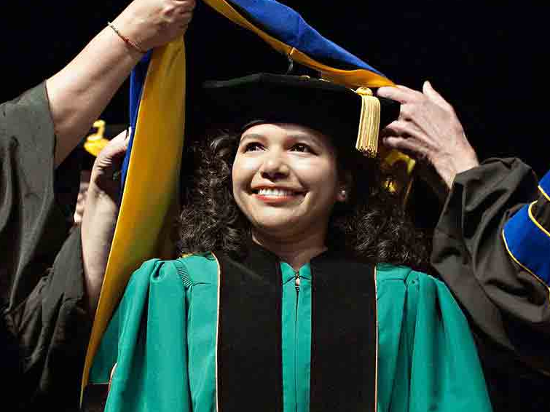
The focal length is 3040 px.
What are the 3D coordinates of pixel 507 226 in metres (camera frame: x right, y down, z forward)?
(0.55, 0.05, 7.13)

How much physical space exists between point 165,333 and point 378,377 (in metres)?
0.50

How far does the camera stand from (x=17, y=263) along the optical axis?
23.2 feet

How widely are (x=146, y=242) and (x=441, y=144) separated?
2.57 ft

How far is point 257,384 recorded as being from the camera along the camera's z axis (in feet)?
22.9

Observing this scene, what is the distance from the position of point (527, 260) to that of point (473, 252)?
0.25m

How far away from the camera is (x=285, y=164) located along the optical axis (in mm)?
7306

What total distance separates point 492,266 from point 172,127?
0.99 m

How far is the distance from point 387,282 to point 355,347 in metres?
0.28

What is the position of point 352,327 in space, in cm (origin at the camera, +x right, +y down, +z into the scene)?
(18, 29, 711)

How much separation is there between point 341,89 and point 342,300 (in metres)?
0.54

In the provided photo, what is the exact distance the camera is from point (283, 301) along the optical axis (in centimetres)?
722

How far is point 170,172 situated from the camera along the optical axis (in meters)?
7.63

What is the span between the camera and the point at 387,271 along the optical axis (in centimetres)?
738

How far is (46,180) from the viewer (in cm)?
712

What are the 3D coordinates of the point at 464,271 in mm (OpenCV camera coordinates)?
(457, 157, 7325)

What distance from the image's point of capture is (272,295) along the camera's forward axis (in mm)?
7193

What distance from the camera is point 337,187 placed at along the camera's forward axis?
7.56 meters
